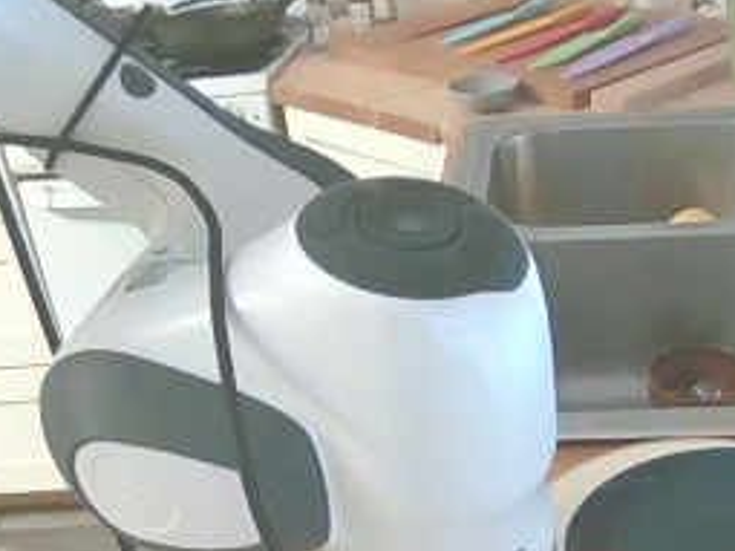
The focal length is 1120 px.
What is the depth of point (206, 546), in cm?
37.5
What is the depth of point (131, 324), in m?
0.362
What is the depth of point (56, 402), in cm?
36.8
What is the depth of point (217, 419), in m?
0.347
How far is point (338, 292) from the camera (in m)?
0.323
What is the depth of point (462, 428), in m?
0.340
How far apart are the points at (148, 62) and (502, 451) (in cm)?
21.9
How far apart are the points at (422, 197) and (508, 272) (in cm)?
4.1
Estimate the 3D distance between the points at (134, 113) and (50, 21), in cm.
4.3
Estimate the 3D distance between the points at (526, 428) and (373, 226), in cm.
7.9
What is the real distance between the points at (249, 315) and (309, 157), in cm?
13.3
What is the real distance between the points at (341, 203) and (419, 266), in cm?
3.9
